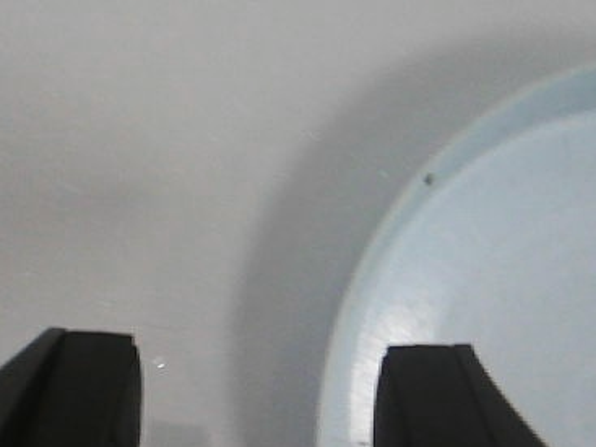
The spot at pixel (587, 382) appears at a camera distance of 0.223 metres.
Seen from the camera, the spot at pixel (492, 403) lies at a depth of 0.099 metres.
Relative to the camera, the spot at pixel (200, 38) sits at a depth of 0.188 metres.
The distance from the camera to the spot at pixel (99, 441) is 0.089 metres.
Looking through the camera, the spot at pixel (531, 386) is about 0.218 metres away.
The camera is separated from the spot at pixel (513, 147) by 0.212 metres.
